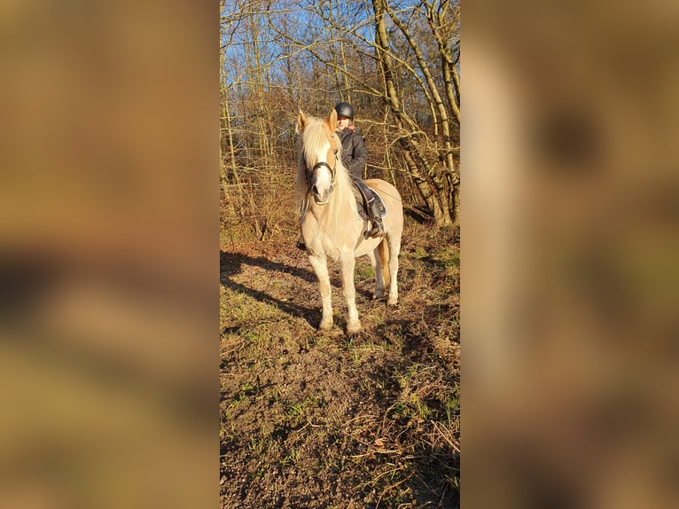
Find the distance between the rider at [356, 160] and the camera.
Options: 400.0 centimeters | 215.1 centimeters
400.0 centimeters
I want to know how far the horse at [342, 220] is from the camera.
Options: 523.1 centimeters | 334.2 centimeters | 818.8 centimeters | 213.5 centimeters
334.2 centimeters
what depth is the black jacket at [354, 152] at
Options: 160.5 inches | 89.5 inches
160.5 inches
